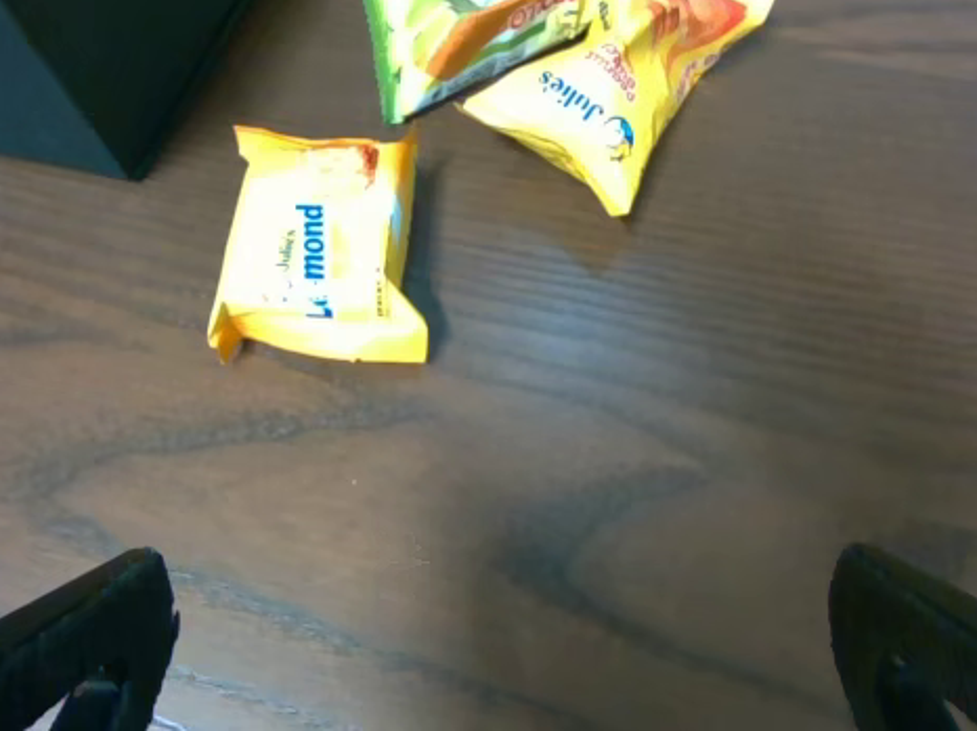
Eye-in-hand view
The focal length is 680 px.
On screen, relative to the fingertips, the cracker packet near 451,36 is higher.
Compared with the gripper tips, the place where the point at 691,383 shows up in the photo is higher.
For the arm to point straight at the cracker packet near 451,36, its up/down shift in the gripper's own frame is 73 mm up.
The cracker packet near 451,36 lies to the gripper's left.
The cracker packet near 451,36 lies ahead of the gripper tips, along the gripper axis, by 178 mm.
